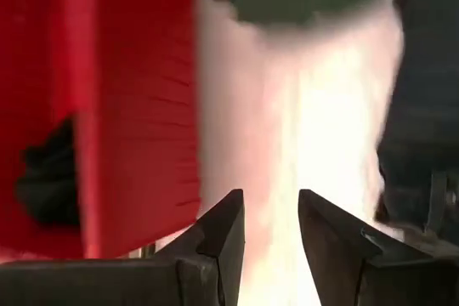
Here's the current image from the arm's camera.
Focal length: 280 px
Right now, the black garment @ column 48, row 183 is 17.1 inches from the gripper tips.
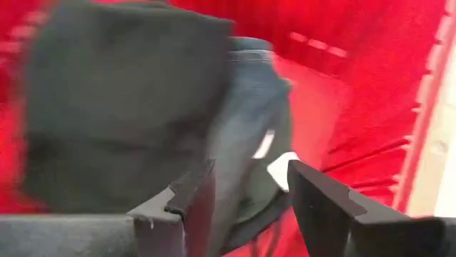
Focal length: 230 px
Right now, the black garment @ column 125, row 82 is 6.4 inches from the gripper tips.
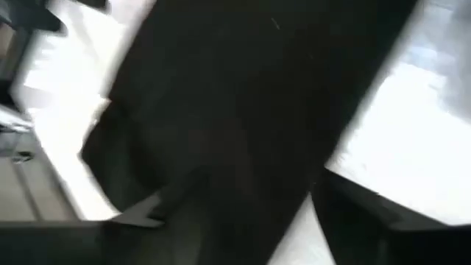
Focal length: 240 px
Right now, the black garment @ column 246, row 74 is 5.2 inches from the gripper tips.
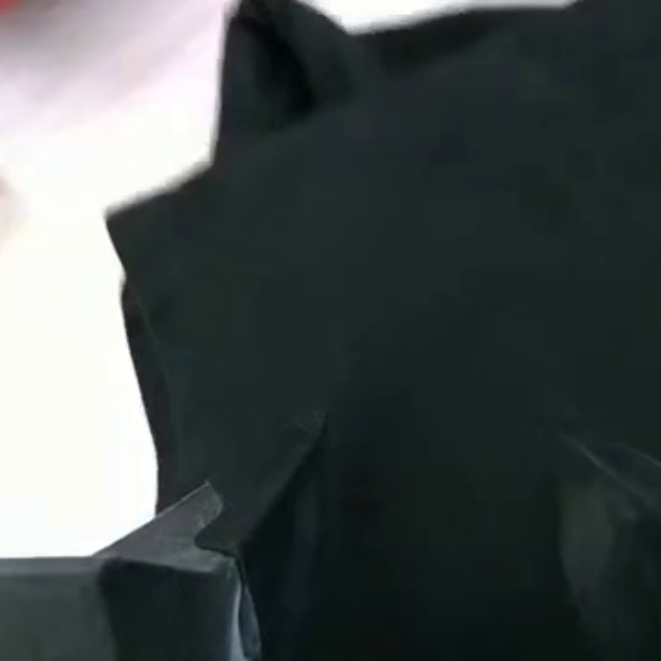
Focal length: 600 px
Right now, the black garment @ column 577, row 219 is 4.4 inches from the gripper tips.
